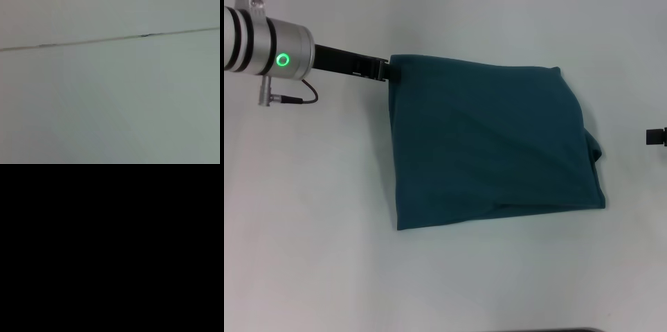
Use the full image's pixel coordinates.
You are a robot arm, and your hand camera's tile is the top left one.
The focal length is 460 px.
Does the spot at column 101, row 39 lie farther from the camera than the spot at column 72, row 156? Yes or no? Yes
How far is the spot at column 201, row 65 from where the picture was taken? 17.2 in
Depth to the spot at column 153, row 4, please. 19.1 in
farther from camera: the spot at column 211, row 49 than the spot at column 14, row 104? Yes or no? Yes
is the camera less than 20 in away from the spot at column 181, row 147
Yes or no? Yes
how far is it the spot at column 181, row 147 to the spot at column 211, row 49 6.1 in
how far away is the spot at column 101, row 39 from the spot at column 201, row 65 4.0 in
